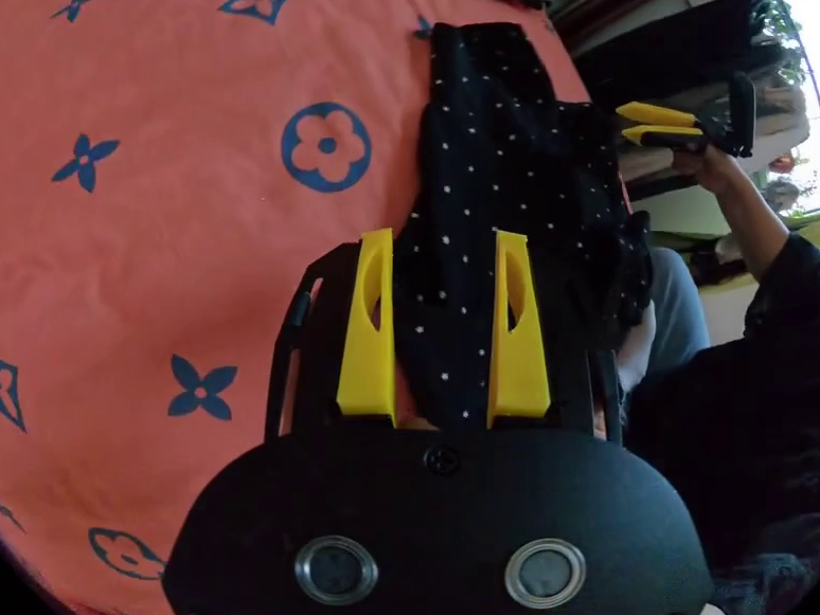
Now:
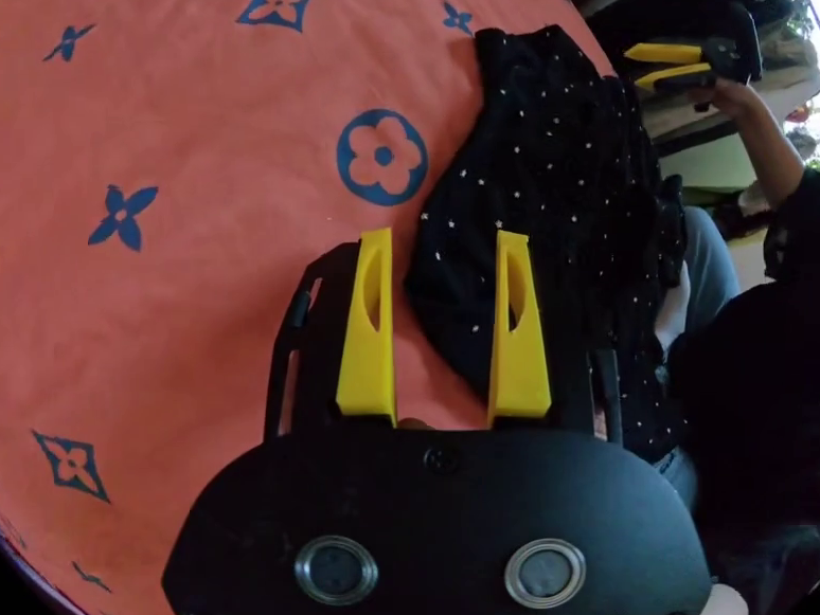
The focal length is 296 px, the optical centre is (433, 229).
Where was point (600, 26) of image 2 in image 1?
[585, 66]
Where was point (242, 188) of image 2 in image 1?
[189, 155]
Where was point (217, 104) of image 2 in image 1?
[185, 78]
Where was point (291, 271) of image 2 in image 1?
[218, 236]
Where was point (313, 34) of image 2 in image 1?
[284, 29]
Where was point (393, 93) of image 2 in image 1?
[348, 90]
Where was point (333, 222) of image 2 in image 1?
[266, 198]
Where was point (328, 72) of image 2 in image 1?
[290, 64]
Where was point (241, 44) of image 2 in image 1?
[218, 30]
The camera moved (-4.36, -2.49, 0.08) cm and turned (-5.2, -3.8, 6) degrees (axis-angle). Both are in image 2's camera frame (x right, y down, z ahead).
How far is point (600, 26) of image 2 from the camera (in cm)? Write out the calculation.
Match in image 1: (585, 66)
Lens distortion: too large to triangulate
Estimated depth ≈ 84.3 cm
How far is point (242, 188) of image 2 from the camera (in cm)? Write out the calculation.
Match in image 1: (189, 155)
Lens distortion: too large to triangulate
Estimated depth ≈ 18.1 cm
